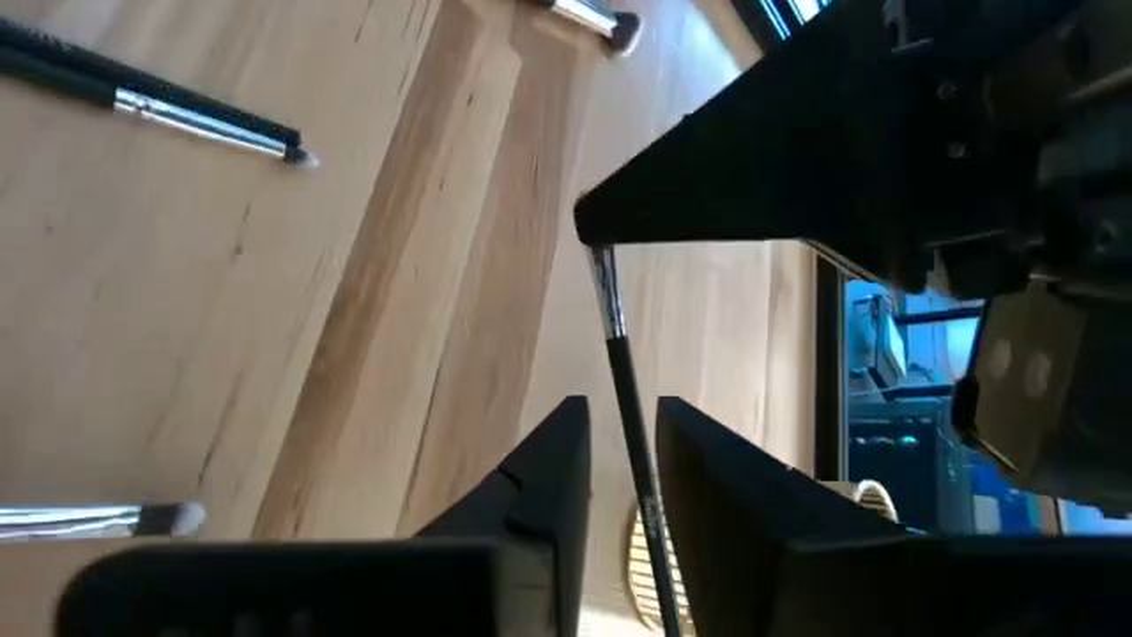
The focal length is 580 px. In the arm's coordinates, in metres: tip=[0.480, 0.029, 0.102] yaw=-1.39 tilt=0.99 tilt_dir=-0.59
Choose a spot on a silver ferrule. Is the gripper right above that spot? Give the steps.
Silver ferrule: at (138, 105)
Where the gripper would land: (360, 442)
Gap right in the picture ≈ -0.074 m
Gap up in the picture ≈ 0.080 m
Picture right, in the arm's axes = (cos(yaw), sin(yaw)) = (cos(-1.39), sin(-1.39)) = (0.180, -0.984)
Picture up, in the arm's axes = (-sin(yaw), cos(yaw)) = (0.984, 0.180)
Move = gap right × picture right + gap up × picture up = -0.074 × (0.180, -0.984) + 0.080 × (0.984, 0.180) = (0.065, 0.087) m
New position = tip + move = (0.480, 0.029) + (0.065, 0.087) = (0.545, 0.116) m
Length of the move = √(0.065² + 0.087²) = 0.109 m
Lined up (within 0.02 m)? 0.109 ≥ 0.02, so no
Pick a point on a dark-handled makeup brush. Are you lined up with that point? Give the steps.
Dark-handled makeup brush: at (84, 87)
Where the gripper would land: (360, 442)
Gap right in the picture ≈ -0.085 m
Gap up in the picture ≈ 0.079 m
Picture right, in the arm's axes = (cos(yaw), sin(yaw)) = (cos(-1.39), sin(-1.39)) = (0.180, -0.984)
Picture up, in the arm's axes = (-sin(yaw), cos(yaw)) = (0.984, 0.180)
Move = gap right × picture right + gap up × picture up = -0.085 × (0.180, -0.984) + 0.079 × (0.984, 0.180) = (0.062, 0.098) m
New position = tip + move = (0.480, 0.029) + (0.062, 0.098) = (0.542, 0.127) m
Length of the move = √(0.062² + 0.098²) = 0.116 m
Lined up (within 0.02 m)? 0.116 ≥ 0.02, so no
